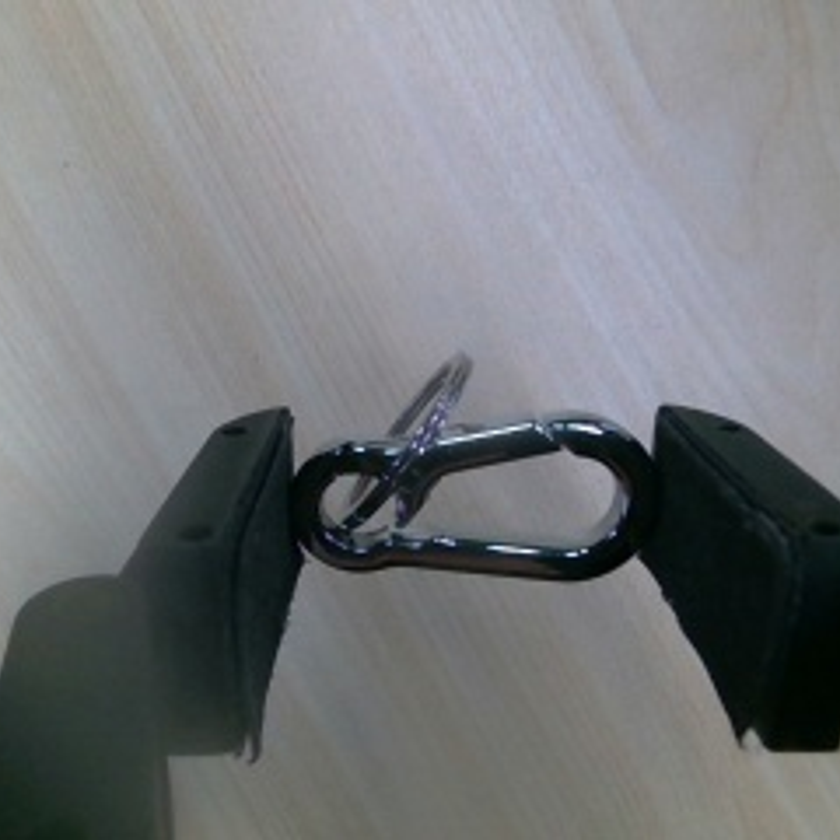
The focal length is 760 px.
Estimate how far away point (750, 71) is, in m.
0.148
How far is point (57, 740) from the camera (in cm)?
5.3
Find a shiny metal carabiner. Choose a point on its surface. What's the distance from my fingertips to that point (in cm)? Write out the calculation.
Where the fingertips would meet: at (465, 463), depth ≈ 11.2 cm
Shiny metal carabiner: at (358, 551), depth ≈ 9.7 cm
Forward = object depth − fingertip depth = 9.7 − 11.2 = -1.5 cm
Right of the fingertips ≈ -1.5 cm
Down from the fingertips ≈ 1.0 cm
Distance = √(forward² + right² + down²) = √((-1.5)² + (-1.5)² + 1.0²) = 2.3 cm
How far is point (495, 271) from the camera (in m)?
0.154
